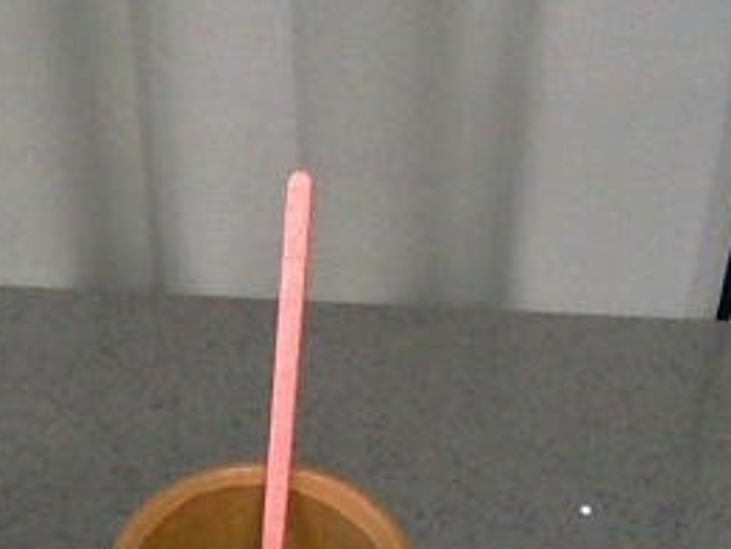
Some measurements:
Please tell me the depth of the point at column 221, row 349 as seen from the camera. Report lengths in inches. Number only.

23.8

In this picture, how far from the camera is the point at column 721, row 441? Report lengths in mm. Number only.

557

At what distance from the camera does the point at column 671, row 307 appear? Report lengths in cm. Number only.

65.0

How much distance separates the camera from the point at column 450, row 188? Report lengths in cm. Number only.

64.4

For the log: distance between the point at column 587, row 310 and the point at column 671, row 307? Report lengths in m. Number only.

0.046

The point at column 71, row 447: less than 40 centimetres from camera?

Nope.

